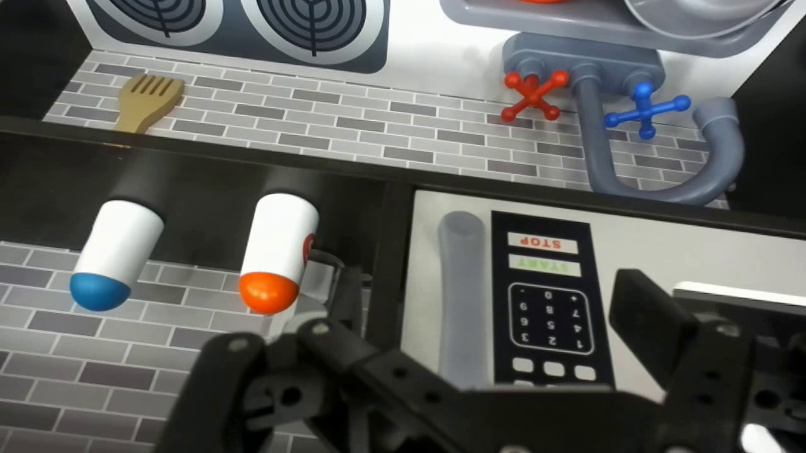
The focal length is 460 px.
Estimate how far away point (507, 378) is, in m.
0.18
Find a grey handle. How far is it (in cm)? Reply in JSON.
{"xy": [463, 296], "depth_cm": 17.3}
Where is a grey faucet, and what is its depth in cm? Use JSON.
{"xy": [595, 126], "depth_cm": 33.8}
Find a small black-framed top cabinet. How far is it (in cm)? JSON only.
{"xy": [386, 263], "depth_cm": 20.0}
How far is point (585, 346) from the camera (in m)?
0.19
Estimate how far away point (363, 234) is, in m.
0.26
